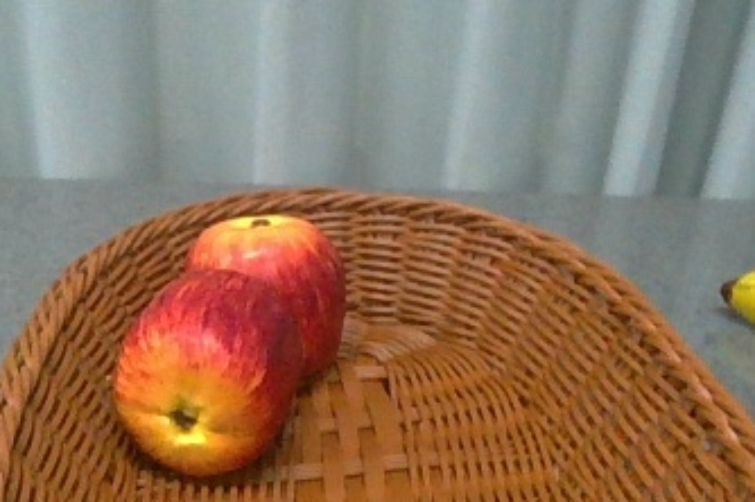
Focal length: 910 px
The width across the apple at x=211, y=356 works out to 6.3 cm.
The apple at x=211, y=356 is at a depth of 30.7 cm.
